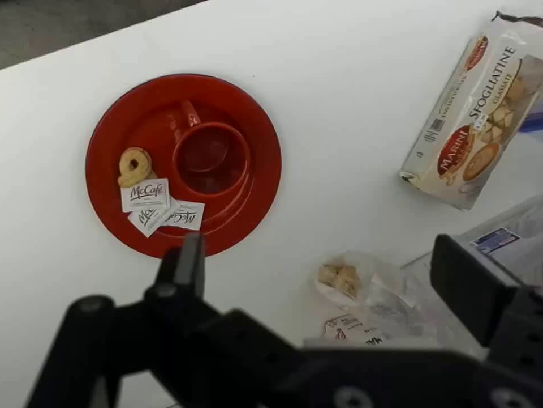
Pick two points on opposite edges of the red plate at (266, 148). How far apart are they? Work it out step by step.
Physical size ≈ 25.6 cm
Edges: (85, 169), (280, 161)
Apparent size = √((280 − 85)² + (169 − 161)²) = 195 px
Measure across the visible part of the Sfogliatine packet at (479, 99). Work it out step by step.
Physical size ≈ 11.1 cm
Edges: (447, 81), (521, 123)
Apparent size = √((521 − 447)² + (123 − 81)²) = 85 px
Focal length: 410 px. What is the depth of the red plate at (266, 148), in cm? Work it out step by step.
Distance from the camera = focal length × physical size / apparent size = 410 × 25.6 / 195 = 53.8 cm
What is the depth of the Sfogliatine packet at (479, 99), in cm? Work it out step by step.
Distance from the camera = focal length × physical size / apparent size = 410 × 11.1 / 85 = 53.5 cm
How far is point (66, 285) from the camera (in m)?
0.598
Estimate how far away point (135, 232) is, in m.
0.571
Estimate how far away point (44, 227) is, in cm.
56.0
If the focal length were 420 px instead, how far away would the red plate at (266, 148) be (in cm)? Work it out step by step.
Distance from the camera = focal length × physical size / apparent size = 420 × 25.6 / 195 = 55.1 cm
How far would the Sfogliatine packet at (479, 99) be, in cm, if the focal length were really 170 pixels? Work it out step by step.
Distance from the camera = focal length × physical size / apparent size = 170 × 11.1 / 85 = 22.2 cm
